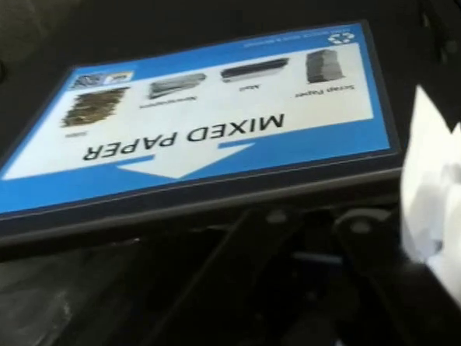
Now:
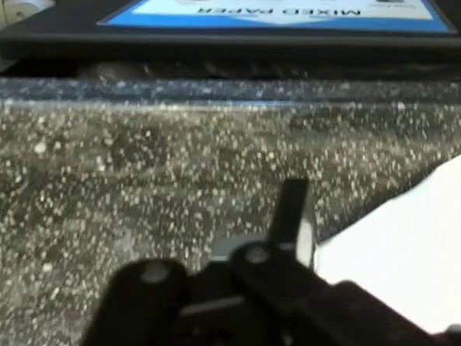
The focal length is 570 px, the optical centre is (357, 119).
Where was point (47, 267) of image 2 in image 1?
out of view
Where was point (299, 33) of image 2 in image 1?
[197, 193]
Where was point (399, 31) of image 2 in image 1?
[324, 163]
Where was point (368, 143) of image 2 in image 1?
out of view
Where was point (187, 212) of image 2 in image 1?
out of view
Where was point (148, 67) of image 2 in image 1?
[27, 263]
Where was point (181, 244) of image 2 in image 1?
out of view
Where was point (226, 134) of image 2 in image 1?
out of view
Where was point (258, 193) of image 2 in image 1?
out of view
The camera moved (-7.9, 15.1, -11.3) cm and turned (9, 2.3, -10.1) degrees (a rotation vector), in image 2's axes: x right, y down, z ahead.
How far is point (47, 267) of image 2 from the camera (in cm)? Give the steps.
In image 1: out of view, so can't triangulate
Estimated depth: about 30.9 cm
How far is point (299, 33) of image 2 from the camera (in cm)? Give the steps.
In image 1: (197, 193)
Lens distortion: small
Corrected for the turn = (197, 193) rotated by (-9, -2.3, 10.1) degrees = (148, 255)
Shift in y = 255 - 33 = 222 px
Pixels from centre = 255 - 119 = 136 px
Depth = (focal length * move down - pixels from centre * move ahead) / shift = (570 * 15.1 - 136 * (-11.3)) / 222 = (8607 - (-1536.8)) / 222 = 10143.8 / 222 = 45.7 cm
